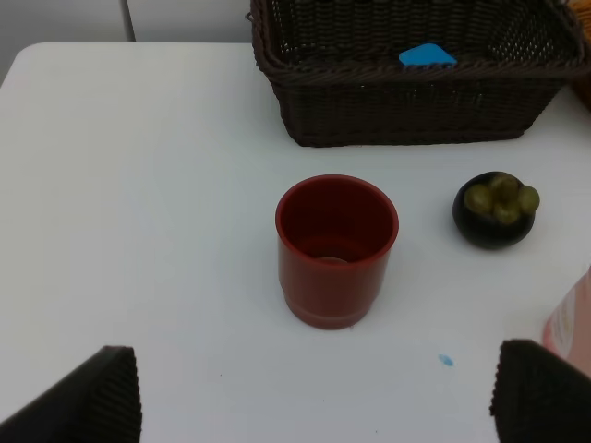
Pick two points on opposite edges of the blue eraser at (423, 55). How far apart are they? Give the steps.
True size ≈ 5.8 cm
Edges: (399, 55), (452, 55)
Size in the image = 452 − 399 = 53 px
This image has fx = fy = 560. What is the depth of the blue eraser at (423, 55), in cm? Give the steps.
Depth = focal length × true size / size in the image = 560 × 5.8 / 53 = 61.3 cm
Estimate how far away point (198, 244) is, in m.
0.482
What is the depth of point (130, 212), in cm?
50.3
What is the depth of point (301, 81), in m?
0.468
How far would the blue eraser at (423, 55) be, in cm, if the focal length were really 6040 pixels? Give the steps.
Depth = focal length × true size / size in the image = 6040 × 5.8 / 53 = 661.0 cm
